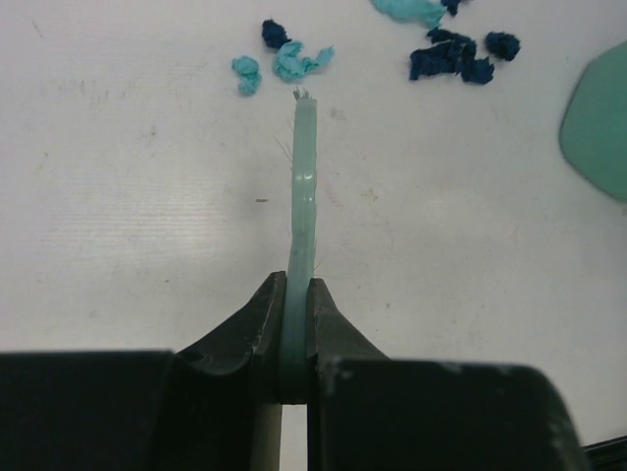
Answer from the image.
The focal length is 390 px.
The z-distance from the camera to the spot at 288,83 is 0.417 m.
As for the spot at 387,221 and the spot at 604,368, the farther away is the spot at 604,368.
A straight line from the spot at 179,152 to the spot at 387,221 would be 0.236 m long.
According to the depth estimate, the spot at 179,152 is 0.383 m from the camera.
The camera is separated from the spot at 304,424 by 0.030 m.
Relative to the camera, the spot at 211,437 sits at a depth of 0.045 m.
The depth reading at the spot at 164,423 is 0.032 m.
